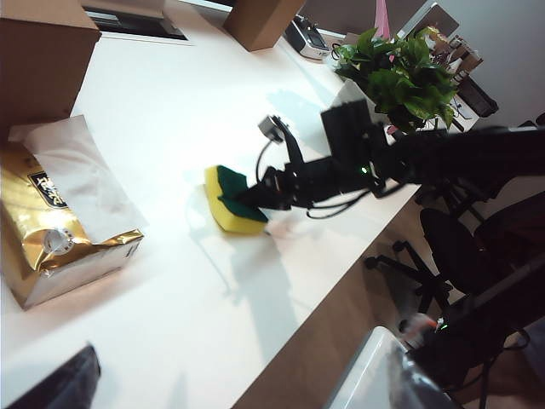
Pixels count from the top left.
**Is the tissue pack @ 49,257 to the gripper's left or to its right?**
left

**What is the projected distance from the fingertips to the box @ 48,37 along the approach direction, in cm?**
25.6 centimetres

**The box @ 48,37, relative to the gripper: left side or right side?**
left

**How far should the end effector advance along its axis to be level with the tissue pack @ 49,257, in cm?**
17.8 centimetres

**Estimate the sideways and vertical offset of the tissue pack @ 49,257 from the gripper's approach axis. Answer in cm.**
17.1 centimetres left, then 10.2 centimetres down

